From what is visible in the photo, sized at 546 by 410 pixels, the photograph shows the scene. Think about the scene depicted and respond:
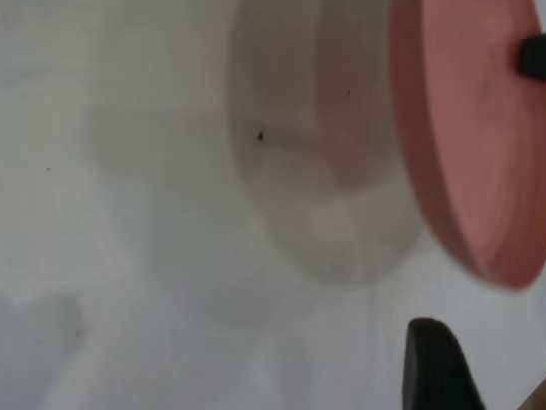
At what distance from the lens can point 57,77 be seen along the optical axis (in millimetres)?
155

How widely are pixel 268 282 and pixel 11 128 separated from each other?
83 millimetres

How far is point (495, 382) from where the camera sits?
30.7 cm

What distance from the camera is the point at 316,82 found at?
206mm

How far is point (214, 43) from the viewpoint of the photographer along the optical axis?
0.591 ft

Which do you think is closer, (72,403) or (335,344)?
(72,403)

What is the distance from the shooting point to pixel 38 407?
0.149 m

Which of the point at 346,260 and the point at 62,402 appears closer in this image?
the point at 62,402

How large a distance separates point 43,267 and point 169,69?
62mm

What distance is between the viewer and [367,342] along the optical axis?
0.222 m

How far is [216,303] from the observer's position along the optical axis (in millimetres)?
176

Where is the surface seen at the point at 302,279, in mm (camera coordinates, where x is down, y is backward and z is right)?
(24, -196, 9)

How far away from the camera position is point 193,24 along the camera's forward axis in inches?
6.93

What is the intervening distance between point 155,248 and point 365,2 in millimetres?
117

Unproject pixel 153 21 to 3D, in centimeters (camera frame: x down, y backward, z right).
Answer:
(-4.9, -16.9, -3.2)

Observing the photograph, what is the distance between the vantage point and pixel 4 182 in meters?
0.147

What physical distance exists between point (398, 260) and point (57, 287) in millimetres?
127

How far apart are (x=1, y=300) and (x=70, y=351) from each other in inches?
0.81

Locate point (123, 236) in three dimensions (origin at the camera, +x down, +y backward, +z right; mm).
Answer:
(8, -162, -39)

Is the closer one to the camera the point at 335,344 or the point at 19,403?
the point at 19,403
